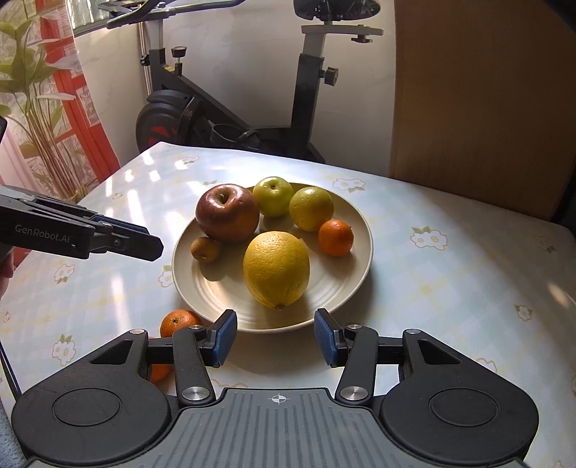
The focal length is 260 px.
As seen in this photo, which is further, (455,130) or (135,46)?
(135,46)

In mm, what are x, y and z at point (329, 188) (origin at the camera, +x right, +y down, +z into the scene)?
(73, -87, 356)

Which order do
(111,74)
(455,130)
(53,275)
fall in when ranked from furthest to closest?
(111,74) → (53,275) → (455,130)

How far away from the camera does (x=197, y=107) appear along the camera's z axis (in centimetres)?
81.5

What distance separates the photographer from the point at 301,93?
649mm

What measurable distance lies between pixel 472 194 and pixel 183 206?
1.452 feet

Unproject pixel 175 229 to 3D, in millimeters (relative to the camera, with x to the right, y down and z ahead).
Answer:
(-131, -30, 337)

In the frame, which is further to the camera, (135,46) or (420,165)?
(135,46)

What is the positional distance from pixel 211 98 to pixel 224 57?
321 millimetres

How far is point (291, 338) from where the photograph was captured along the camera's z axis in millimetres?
217

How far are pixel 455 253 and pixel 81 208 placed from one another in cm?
36.7

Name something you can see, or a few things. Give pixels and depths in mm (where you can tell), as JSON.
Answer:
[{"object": "exercise bike", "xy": [212, 106], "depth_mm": 803}, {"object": "small brown fruit", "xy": [205, 249], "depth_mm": 266}, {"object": "small mandarin", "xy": [336, 237], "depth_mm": 244}, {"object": "red apple", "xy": [226, 212], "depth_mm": 256}, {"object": "plant", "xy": [31, 108]}, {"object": "large yellow citrus", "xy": [276, 269], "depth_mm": 201}]

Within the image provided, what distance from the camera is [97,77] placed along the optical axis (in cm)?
81.6

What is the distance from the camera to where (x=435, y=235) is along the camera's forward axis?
271 millimetres

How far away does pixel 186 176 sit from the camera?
43.5 centimetres

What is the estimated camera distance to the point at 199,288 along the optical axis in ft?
0.835

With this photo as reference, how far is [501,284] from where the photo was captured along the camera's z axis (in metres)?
0.210

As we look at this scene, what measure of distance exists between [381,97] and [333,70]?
338 mm
